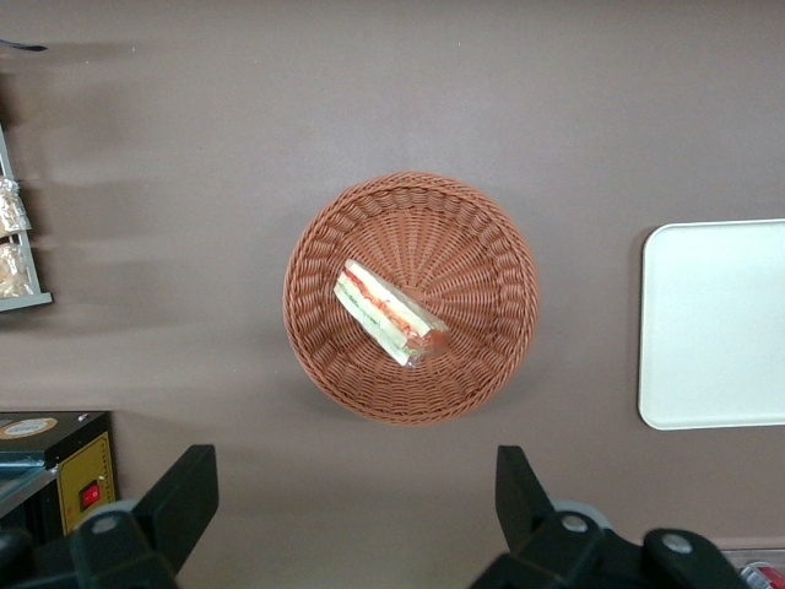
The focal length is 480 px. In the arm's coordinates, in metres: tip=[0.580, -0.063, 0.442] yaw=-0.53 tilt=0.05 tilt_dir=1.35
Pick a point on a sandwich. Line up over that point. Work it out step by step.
Sandwich: pixel (390, 315)
Going straight down, the gripper lands at: (388, 313)
Error right in the image ≈ 0.003 m
Error up in the image ≈ -0.003 m
Image right, in the arm's axes = (cos(yaw), sin(yaw)) = (cos(-0.53), sin(-0.53)) = (0.863, -0.506)
Image up, in the arm's axes = (-sin(yaw), cos(yaw)) = (0.506, 0.863)
Move = error right × image right + error up × image up = 0.003 × (0.863, -0.506) + (-0.003) × (0.506, 0.863) = (0.001, -0.004) m
Target = tip + move = (0.580, -0.063) + (0.001, -0.004) = (0.581, -0.067) m
Distance to move = √(0.001² + (-0.004)²) = 0.004 m
Lined up already (within 0.02 m)? 0.004 < 0.02, so yes
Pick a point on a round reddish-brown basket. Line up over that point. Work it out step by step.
Round reddish-brown basket: pixel (490, 244)
Going straight down, the gripper lands at: (388, 313)
Error right in the image ≈ 0.121 m
Error up in the image ≈ 0.070 m
Image right, in the arm's axes = (cos(yaw), sin(yaw)) = (cos(-0.53), sin(-0.53)) = (0.863, -0.506)
Image up, in the arm's axes = (-sin(yaw), cos(yaw)) = (0.506, 0.863)
Move = error right × image right + error up × image up = 0.121 × (0.863, -0.506) + 0.070 × (0.506, 0.863) = (0.140, -0.001) m
Target = tip + move = (0.580, -0.063) + (0.140, -0.001) = (0.720, -0.064) m
Distance to move = √(0.140² + (-0.001)²) = 0.140 m
Lined up already (within 0.02 m)? 0.140 ≥ 0.02, so no
